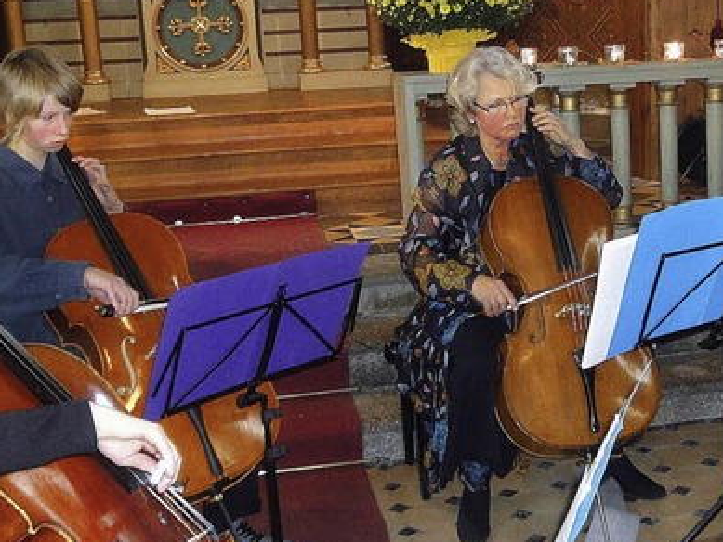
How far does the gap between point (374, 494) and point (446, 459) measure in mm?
499

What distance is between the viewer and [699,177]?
6714 mm

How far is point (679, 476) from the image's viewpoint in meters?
3.92

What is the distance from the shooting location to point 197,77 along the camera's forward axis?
26.8ft

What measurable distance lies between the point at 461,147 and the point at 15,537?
2.17m

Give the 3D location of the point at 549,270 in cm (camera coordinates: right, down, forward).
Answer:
(52, 0, 323)

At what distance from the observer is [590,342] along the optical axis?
2343 millimetres

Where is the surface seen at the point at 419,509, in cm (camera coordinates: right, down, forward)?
(19, 78, 378)

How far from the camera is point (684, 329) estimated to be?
2475 mm

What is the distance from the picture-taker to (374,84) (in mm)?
8274

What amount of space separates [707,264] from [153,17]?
640 centimetres

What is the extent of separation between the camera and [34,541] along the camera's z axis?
5.84 ft

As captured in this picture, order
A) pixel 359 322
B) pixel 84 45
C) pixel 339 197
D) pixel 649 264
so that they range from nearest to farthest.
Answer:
pixel 649 264
pixel 359 322
pixel 339 197
pixel 84 45

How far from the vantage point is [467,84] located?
11.5 feet

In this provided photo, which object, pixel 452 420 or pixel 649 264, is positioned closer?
pixel 649 264

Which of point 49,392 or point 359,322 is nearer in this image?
point 49,392

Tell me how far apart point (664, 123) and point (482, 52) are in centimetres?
166

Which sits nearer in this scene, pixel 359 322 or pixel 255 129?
pixel 359 322

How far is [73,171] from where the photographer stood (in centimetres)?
314

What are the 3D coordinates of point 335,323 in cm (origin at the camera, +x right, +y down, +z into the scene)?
(-6, 12, 269)

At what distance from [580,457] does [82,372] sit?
1656 millimetres

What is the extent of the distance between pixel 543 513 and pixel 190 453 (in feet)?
4.40

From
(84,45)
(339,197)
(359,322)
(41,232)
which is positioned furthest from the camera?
(84,45)
